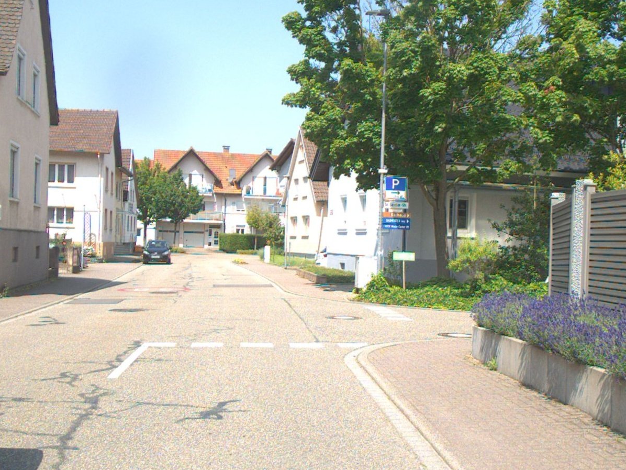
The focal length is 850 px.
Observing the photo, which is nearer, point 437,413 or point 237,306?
point 437,413

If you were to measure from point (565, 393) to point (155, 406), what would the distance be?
389 centimetres

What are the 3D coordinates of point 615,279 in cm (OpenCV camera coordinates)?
(308, 43, 871)

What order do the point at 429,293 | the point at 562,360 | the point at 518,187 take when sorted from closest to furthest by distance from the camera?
the point at 562,360 < the point at 429,293 < the point at 518,187

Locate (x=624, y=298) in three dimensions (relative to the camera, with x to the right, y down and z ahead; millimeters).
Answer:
(3090, 600, 8493)

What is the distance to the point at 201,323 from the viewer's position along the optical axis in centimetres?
1581

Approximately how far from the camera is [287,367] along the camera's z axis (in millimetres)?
10332

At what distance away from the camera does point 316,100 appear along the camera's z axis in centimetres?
2441

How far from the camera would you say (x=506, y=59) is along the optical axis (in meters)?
23.9

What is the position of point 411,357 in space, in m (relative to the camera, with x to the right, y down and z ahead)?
(1.33, 1.57, 11.41)

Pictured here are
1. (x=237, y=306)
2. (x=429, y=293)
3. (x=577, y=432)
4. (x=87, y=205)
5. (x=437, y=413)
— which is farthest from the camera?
(x=87, y=205)

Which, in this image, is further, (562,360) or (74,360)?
(74,360)

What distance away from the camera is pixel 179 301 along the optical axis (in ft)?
70.9

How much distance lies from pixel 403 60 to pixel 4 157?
10.5m

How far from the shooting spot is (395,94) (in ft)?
73.6

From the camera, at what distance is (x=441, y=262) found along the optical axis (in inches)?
1015

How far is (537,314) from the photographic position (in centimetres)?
858

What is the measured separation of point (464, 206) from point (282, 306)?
13.5m

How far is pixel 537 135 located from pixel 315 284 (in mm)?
9471

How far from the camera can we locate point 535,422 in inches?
287

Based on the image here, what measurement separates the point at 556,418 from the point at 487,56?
15.2 m

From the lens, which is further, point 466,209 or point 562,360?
point 466,209

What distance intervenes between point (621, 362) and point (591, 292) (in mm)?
2329
